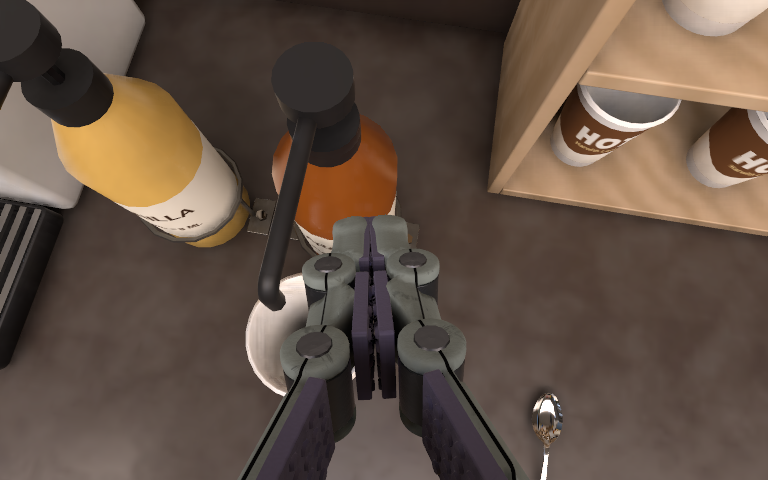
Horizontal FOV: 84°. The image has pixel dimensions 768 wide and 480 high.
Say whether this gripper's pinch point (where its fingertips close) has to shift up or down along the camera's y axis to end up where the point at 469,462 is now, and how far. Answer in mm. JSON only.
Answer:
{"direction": "down", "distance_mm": 27}

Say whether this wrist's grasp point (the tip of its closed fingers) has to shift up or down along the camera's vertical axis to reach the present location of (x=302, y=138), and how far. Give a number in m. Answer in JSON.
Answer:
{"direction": "up", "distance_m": 0.058}

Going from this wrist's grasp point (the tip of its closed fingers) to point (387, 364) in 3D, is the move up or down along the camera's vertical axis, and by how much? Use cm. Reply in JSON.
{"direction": "down", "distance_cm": 2.0}

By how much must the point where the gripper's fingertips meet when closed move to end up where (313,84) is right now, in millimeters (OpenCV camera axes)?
(-30, -84, 68)

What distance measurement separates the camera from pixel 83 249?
1.521 ft

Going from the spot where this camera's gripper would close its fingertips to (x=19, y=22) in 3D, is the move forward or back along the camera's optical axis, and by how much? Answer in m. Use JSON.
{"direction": "forward", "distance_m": 0.077}

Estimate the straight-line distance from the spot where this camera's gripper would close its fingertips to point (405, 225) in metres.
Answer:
0.018

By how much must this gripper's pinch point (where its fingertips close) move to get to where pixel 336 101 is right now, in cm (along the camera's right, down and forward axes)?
(-1.9, -7.5, 6.6)

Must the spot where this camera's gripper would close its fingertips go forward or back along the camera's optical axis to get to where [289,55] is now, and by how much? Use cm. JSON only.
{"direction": "forward", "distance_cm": 7.3}

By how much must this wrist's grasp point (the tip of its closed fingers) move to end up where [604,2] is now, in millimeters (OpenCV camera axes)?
(119, -134, 86)

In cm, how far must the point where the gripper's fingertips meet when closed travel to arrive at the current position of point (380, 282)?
2.6

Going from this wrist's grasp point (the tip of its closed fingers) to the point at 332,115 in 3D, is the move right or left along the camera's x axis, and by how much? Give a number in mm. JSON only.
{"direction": "left", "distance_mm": 21}

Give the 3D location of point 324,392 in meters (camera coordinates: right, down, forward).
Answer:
(-0.012, 0.030, 0.086)

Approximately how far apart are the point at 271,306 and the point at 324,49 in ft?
0.419

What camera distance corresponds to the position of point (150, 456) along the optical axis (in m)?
0.411

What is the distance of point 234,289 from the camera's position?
0.453m

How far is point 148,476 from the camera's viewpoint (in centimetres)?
40.6

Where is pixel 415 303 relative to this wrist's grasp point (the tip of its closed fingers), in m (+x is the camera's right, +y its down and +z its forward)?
(0.012, 0.006, -0.032)
